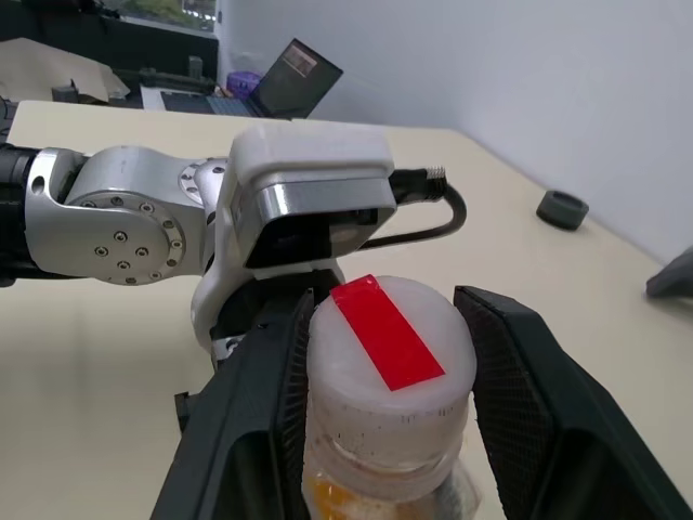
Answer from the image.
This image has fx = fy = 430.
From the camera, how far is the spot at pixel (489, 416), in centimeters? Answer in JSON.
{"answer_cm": 8.0}
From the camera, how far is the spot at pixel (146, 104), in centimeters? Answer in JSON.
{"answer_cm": 100.3}
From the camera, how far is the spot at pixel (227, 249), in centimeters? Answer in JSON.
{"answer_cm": 16.0}
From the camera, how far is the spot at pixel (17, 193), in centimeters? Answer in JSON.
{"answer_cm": 19.0}
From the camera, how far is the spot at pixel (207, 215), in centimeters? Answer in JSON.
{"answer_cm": 21.1}
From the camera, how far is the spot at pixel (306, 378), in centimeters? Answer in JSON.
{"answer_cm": 8.5}
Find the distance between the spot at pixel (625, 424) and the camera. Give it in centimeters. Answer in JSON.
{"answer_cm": 6.1}
